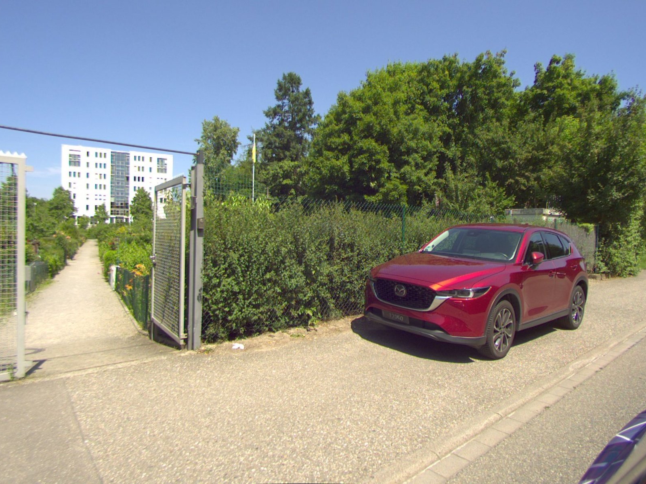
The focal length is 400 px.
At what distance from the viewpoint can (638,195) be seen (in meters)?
14.3

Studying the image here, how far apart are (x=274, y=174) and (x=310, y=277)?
39319mm

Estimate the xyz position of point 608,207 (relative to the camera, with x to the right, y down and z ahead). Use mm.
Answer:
(9665, -1140, 14025)

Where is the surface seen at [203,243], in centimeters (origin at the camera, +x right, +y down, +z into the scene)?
(-144, 2, 475)

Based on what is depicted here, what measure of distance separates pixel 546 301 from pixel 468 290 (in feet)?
5.94

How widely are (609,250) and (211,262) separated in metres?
14.8

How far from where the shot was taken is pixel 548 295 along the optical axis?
5957 mm

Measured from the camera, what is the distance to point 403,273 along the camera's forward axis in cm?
521

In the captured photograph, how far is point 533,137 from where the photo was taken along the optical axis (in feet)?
83.8

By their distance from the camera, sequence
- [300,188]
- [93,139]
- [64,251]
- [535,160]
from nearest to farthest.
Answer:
[93,139] → [535,160] → [64,251] → [300,188]

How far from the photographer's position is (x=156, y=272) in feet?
19.8

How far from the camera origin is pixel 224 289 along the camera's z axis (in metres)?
4.95

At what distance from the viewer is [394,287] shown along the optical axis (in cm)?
519

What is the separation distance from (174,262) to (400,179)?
2506cm

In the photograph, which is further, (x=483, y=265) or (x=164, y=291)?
(x=164, y=291)

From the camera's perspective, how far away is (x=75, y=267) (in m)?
32.5

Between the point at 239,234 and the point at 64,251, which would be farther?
the point at 64,251

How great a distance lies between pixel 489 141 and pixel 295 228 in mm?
21978

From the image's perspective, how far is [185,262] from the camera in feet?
16.6

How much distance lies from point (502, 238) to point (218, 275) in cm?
569

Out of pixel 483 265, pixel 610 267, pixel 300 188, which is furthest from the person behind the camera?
pixel 300 188

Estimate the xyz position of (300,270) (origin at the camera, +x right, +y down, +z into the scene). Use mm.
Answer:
(-322, 383, 5675)

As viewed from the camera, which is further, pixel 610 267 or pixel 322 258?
pixel 610 267
